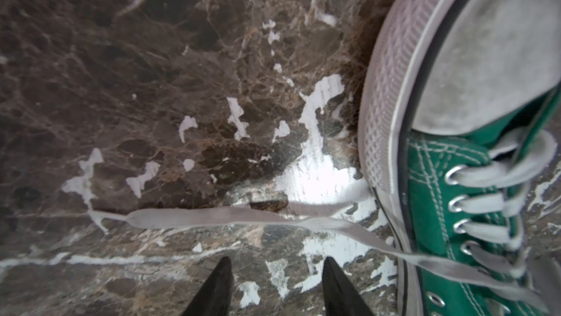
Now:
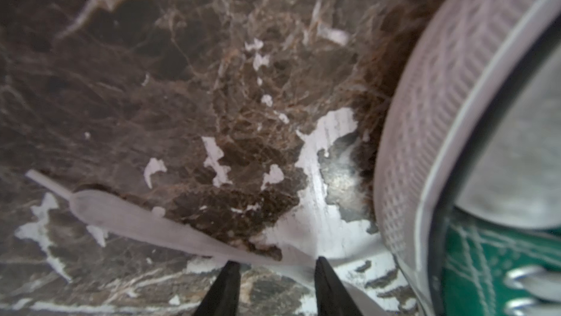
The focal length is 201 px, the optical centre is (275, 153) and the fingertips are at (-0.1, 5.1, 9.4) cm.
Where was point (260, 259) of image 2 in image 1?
[270, 205]
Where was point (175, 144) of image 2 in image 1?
[205, 103]
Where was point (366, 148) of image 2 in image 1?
[351, 106]
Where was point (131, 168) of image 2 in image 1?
[169, 125]
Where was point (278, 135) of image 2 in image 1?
[286, 96]
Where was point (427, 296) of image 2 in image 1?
[399, 216]
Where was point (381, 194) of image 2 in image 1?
[363, 136]
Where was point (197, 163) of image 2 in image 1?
[222, 120]
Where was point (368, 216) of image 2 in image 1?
[354, 164]
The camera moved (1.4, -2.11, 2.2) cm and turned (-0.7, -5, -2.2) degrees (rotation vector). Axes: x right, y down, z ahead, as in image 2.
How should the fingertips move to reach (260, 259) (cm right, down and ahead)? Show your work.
Same point in image 1: (270, 205)
Lens distortion: small
With the camera's turn undone = (270, 205) rotated by (0.7, 5, 2.2) degrees = (286, 203)
Disparity in y = 203 - 259 = -56 px
Pixels from centre = 203 - 153 = 50 px
Depth = (focal length · move down - pixels from centre · move ahead) / disparity = (201 · (-2.11) - 50 · 2.2) / (-56) = (-424.11 - 110) / (-56) = -534.11 / (-56) = 9.5 cm
Right of the camera ≈ -0.7 cm
Down from the camera ≈ 4.7 cm
Offset = (right, down, depth) - fingertips = (-0.7, 4.7, 9.5) - (-0.1, 5.1, 9.4) = (-0.6, -0.4, 0.1) cm
Would the fingertips close on that exact spot? yes
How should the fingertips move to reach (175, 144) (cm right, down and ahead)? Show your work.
Same point in image 1: (205, 103)
Lens distortion: small
With the camera's turn undone = (205, 103) rotated by (0.7, 5, 2.2) degrees = (226, 99)
Disparity in x = 226 - 175 = 51 px
Pixels from centre = 226 - 275 = -49 px
Depth = (focal length · move right - pixels from centre · move ahead) / disparity = (201 · 1.4 - (-49) · 2.2) / 51 = (281.4 - (-107.8)) / 51 = 389.2 / 51 = 7.6 cm
Right of the camera = (x - centre x) · depth / focal length = (175 - 275) · 7.6 / 201 = -3.8 cm
Down from the camera = (y - centre y) · depth / focal length = (144 - 153) · 7.6 / 201 = -0.3 cm
Offset = (right, down, depth) - fingertips = (-3.8, -0.3, 7.6) - (-0.1, 5.1, 9.4) = (-3.7, -5.4, -1.8) cm
Would the fingertips close on that exact spot? no
